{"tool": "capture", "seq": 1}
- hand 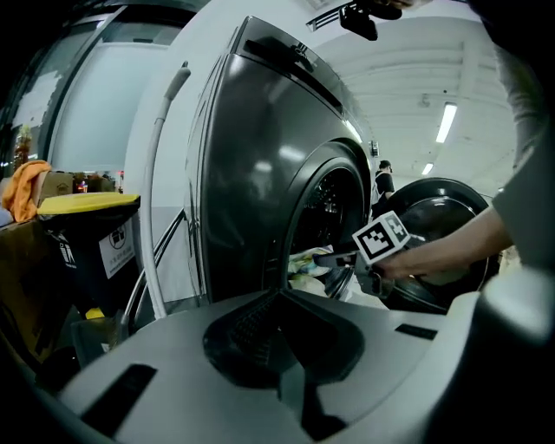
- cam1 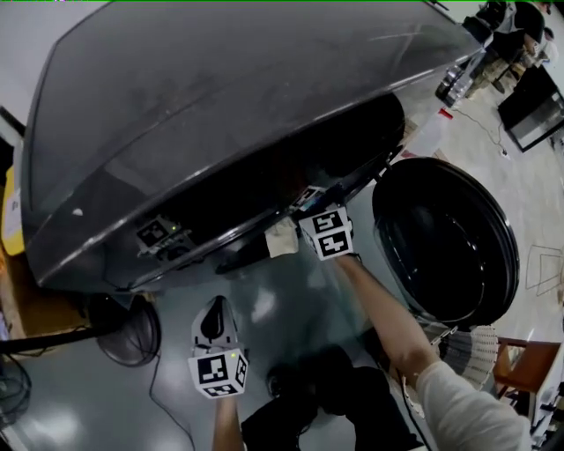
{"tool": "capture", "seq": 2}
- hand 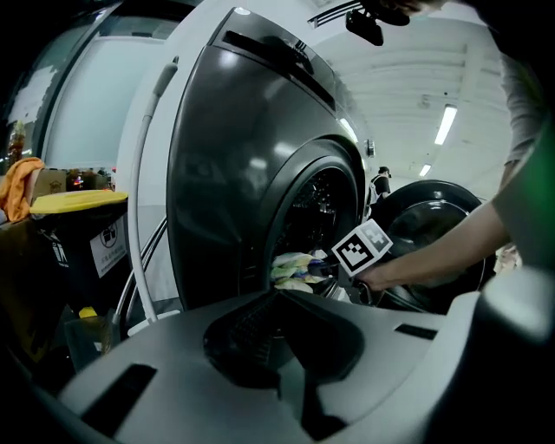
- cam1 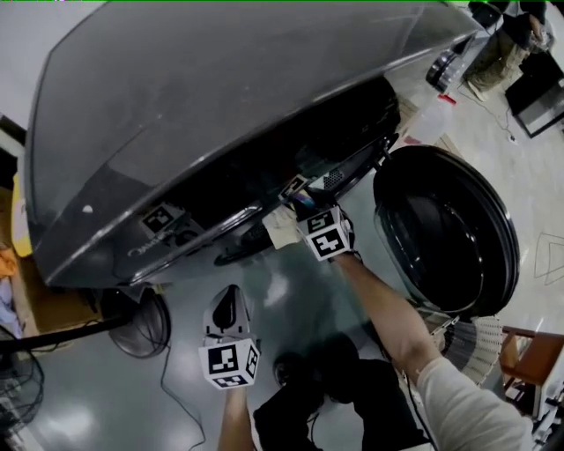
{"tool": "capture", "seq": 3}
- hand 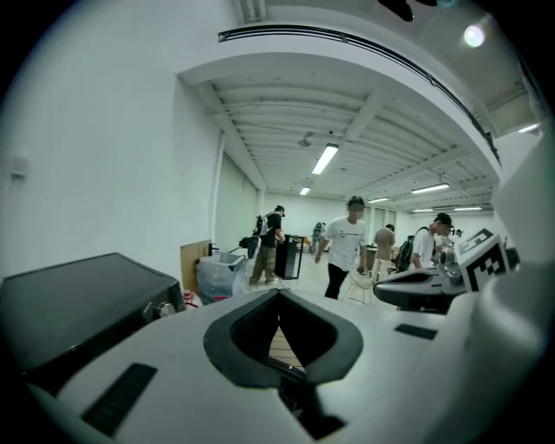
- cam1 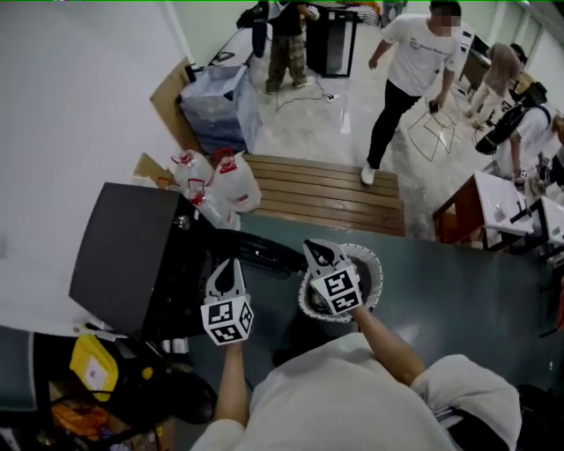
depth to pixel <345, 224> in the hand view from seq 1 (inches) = 16.6
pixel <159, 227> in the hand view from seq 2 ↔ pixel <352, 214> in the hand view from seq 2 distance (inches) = 27.7
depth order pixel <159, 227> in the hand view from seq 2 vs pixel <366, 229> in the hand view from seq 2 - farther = pixel <159, 227> in the hand view from seq 2
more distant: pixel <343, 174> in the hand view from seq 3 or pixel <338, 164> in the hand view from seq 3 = pixel <343, 174> in the hand view from seq 3
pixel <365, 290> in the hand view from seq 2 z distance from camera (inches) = 7.8
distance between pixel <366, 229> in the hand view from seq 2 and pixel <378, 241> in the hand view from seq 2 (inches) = 1.1
